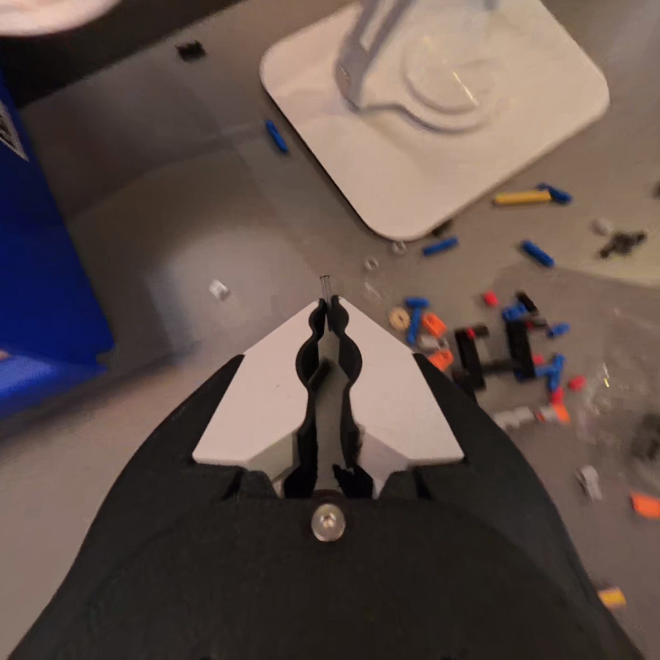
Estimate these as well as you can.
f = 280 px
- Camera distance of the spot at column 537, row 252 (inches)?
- 7.3 inches.
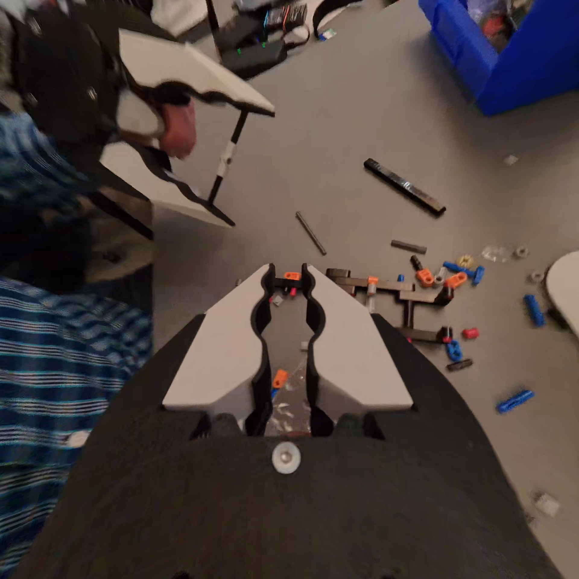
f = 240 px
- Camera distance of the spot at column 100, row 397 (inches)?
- 8.6 inches.
